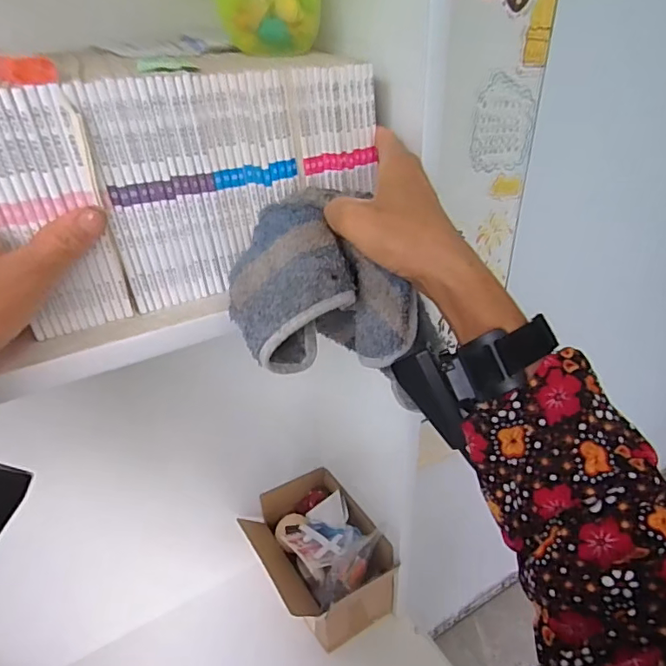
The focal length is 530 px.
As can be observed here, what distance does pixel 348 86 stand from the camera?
38.0cm

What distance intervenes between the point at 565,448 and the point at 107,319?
0.296 metres

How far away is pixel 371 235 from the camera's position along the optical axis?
0.322m

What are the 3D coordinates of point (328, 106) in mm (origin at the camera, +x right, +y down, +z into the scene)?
(-1, -152, 379)

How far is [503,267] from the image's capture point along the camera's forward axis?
83.2cm

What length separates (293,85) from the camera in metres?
0.363

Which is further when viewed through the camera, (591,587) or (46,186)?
(46,186)

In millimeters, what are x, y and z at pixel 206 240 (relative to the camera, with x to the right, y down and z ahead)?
(-84, -61, 376)

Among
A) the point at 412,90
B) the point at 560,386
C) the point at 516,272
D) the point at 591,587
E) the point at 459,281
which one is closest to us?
the point at 591,587

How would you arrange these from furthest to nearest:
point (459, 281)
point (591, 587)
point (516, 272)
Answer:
point (516, 272) > point (459, 281) > point (591, 587)

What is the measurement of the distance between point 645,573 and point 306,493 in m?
0.603

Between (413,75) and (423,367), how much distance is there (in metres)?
0.205

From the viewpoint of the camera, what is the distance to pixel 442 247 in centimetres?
30.3

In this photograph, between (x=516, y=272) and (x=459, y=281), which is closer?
(x=459, y=281)

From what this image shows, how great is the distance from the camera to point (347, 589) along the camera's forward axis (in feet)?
2.077

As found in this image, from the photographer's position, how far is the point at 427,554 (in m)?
1.439

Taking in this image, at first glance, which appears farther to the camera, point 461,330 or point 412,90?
point 412,90

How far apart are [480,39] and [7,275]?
598 mm

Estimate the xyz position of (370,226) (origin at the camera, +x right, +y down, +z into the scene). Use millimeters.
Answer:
(24, -62, 321)

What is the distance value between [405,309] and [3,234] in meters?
0.235

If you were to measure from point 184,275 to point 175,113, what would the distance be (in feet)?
0.328

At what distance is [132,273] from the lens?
1.178 feet

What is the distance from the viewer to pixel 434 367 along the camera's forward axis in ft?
1.073
